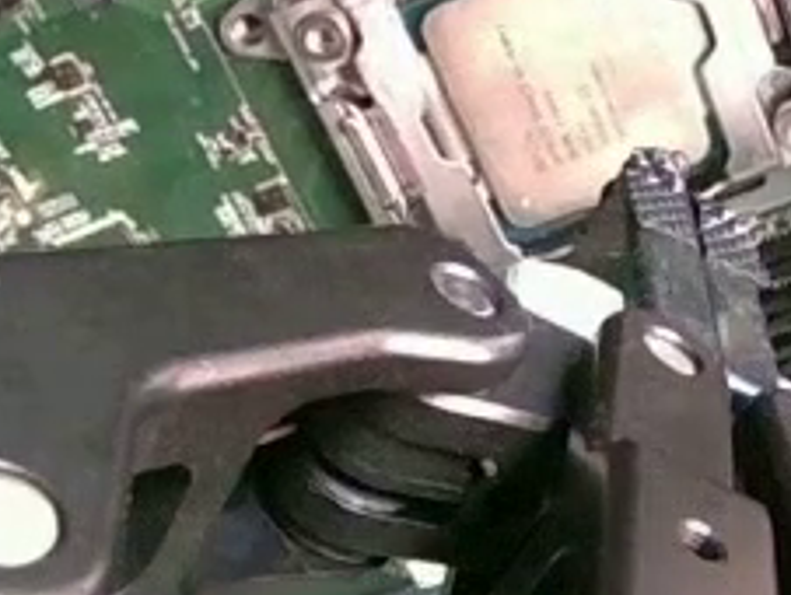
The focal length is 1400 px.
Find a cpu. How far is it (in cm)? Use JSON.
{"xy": [551, 89], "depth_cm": 23.5}
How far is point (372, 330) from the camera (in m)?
0.10
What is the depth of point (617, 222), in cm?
15.7
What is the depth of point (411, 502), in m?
0.11
